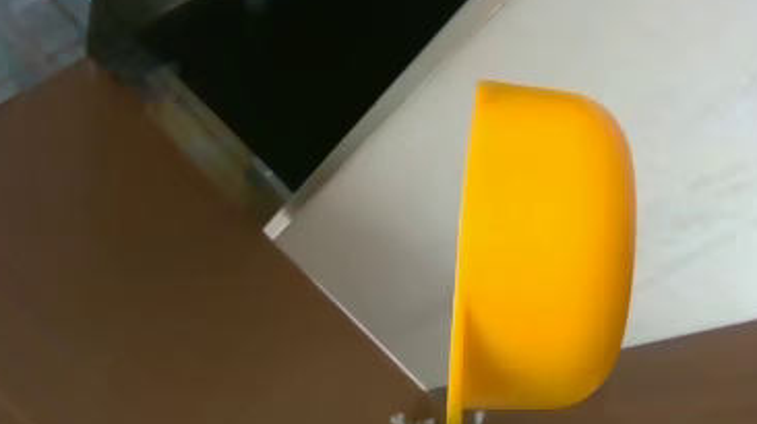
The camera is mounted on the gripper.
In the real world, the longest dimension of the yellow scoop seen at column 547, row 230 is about 55 mm.
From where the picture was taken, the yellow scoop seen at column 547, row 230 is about 104 mm away.
